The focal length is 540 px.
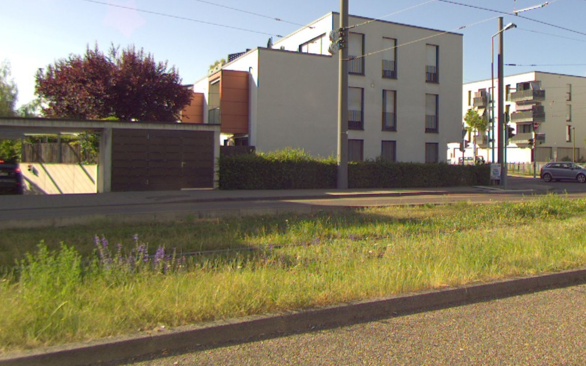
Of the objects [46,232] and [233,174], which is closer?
[46,232]

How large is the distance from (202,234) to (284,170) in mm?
13997

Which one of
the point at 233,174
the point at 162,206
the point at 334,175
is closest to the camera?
the point at 162,206

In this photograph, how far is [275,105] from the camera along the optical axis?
27.4m

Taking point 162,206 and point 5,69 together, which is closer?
point 162,206

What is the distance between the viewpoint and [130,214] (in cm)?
1246

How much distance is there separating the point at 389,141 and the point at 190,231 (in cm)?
2224

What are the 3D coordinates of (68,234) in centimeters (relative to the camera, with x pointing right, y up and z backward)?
(-382, -83, -984)

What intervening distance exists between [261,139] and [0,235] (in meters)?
17.9

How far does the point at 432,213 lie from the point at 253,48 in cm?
1701

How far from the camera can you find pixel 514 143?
244ft

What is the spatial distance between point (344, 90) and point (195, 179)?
10.7 meters

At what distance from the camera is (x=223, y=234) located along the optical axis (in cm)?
977

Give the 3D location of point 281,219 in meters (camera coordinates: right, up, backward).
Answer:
(-0.22, -0.76, -11.97)

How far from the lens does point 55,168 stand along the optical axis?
94.1 ft

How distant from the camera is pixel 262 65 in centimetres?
2699

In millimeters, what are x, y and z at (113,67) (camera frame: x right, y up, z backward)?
(-9080, 5694, -28208)

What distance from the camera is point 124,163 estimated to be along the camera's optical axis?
21265 millimetres

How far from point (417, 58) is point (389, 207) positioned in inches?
773

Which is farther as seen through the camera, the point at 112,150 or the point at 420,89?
the point at 420,89

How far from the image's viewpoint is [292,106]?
2783 centimetres

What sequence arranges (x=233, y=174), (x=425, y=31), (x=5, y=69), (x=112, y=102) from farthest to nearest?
1. (x=5, y=69)
2. (x=425, y=31)
3. (x=112, y=102)
4. (x=233, y=174)

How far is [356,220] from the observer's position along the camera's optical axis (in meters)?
11.2
